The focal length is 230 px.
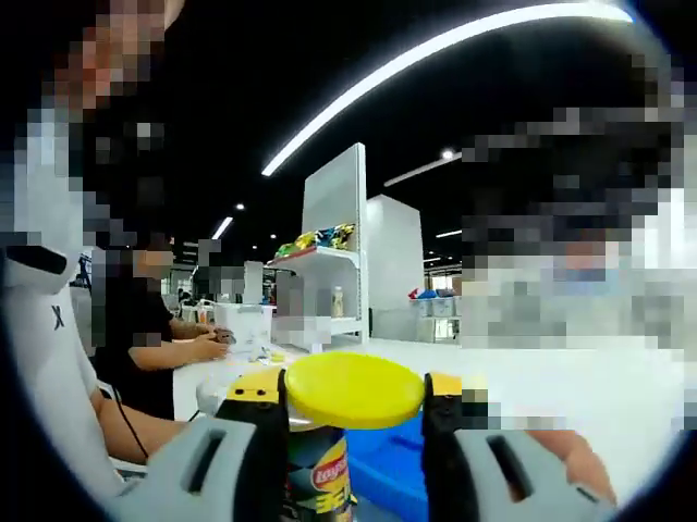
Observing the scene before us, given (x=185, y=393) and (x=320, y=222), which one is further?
(x=320, y=222)

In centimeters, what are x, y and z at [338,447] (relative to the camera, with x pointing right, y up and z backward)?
(-1.4, -11.1, -10.5)

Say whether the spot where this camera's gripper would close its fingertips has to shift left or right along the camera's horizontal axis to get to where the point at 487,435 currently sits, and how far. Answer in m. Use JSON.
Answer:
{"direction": "right", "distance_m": 0.027}

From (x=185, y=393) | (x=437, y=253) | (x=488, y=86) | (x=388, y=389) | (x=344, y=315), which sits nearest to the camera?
(x=388, y=389)

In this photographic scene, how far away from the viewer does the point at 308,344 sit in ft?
3.467

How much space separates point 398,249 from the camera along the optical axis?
3.158 metres

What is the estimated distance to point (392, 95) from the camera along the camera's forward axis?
1889 mm

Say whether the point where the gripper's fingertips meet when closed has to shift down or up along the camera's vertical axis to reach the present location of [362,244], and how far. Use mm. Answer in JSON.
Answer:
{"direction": "up", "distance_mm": 169}

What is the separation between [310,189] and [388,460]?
1929 mm

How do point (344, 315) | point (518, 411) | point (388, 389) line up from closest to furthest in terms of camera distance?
point (388, 389) < point (518, 411) < point (344, 315)

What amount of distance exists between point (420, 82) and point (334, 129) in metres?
1.182

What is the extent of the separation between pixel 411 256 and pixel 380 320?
4.148 feet

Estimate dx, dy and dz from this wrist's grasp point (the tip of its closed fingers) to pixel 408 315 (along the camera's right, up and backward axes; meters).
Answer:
(0.532, -0.545, -2.414)

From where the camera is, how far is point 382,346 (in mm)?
1210

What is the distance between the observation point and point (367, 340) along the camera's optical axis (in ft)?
4.248

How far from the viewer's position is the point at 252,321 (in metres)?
0.990

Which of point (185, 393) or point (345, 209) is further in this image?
point (345, 209)

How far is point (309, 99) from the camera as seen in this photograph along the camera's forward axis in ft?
6.135

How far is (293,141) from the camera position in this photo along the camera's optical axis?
2.034 metres

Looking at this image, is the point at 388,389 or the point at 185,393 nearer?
the point at 388,389

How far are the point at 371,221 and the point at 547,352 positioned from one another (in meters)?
2.857

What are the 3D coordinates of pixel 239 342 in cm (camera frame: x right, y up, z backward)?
(-57.5, -37.1, -92.8)

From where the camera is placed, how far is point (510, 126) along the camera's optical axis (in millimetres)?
1963

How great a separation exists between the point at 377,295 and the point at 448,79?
8.444 feet

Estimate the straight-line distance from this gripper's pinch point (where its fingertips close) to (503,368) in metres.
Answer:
0.751

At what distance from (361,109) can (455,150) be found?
1.307 m

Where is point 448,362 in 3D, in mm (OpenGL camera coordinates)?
(344, -394, -806)
